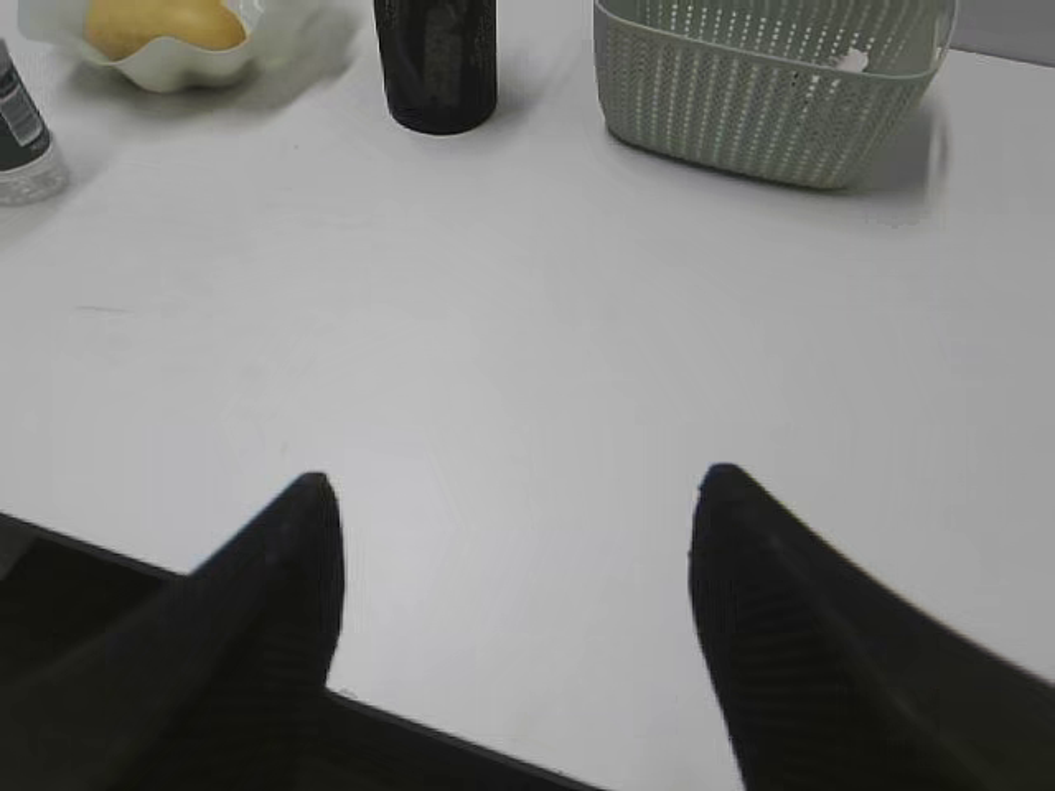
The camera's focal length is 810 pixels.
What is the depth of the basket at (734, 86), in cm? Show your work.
Real size: about 18.1 cm
Edge pixels: (599, 94), (922, 94)
Size in the image = 922 - 599 = 323 px
Distance from the camera = focal length * real size / size in the image = 810 * 18.1 / 323 = 45.4 cm
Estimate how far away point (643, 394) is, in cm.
40.1
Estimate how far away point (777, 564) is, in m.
0.090
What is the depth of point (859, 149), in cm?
46.2
